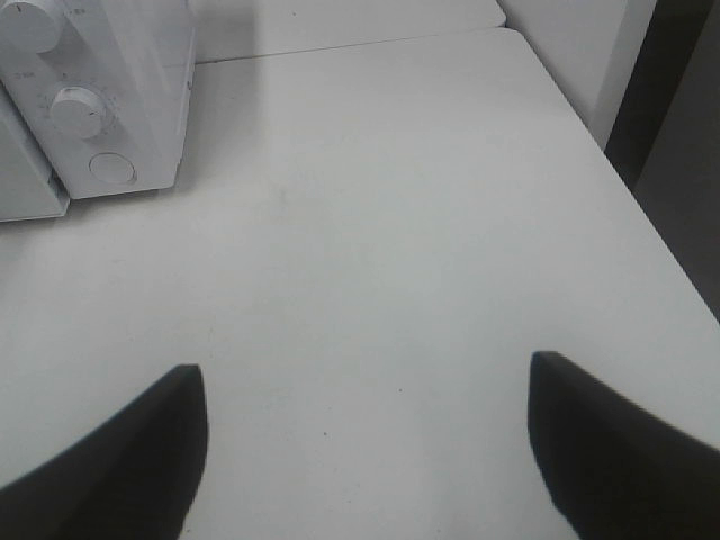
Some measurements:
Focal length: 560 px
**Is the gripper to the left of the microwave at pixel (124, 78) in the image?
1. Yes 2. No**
2

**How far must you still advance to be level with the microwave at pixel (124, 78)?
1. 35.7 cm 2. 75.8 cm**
1

